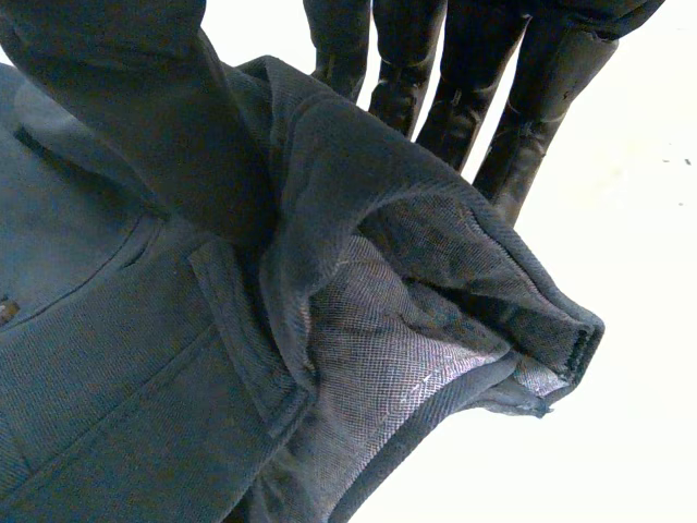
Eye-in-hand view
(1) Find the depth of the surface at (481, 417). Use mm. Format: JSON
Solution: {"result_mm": 619}
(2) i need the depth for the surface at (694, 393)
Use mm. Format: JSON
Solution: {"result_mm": 528}
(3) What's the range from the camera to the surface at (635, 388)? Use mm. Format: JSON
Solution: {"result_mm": 563}
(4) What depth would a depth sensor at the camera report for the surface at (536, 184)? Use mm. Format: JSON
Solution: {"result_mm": 666}
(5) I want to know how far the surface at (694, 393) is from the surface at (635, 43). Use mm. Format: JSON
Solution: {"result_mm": 485}
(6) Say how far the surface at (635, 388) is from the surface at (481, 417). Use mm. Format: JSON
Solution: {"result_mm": 204}
